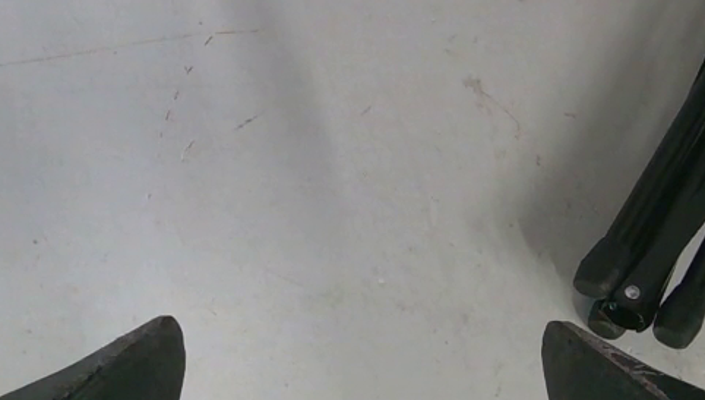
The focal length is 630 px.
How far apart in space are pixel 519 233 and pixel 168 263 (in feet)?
0.542

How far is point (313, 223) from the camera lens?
0.939 ft

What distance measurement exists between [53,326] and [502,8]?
0.921ft

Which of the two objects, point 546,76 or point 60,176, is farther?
point 546,76

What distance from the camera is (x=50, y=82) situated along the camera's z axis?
0.287 metres

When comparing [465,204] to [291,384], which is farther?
[465,204]

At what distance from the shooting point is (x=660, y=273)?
10.45 inches

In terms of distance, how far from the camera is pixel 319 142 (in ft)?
0.995

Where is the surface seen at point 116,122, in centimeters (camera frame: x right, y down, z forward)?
(-10.5, -3.4, 28.6)

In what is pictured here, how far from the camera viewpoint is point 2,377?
234mm

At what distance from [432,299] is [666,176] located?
0.403ft

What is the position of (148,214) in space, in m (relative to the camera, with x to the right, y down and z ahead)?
(-0.087, 0.007, 0.272)

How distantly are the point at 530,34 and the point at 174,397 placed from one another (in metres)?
0.292

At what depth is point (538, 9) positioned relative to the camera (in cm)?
36.8

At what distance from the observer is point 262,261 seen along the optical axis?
274 millimetres

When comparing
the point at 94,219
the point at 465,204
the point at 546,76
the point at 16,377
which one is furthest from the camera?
the point at 546,76

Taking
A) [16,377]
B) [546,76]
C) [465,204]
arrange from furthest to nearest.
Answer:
[546,76] > [465,204] > [16,377]

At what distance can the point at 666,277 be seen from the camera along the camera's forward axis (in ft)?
0.875

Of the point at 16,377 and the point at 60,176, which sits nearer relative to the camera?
the point at 16,377

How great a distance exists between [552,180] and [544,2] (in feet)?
0.374

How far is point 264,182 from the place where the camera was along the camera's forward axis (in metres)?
0.289

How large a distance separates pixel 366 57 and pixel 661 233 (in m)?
0.165

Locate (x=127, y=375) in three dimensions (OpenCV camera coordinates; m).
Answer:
(-0.042, 0.033, 0.114)
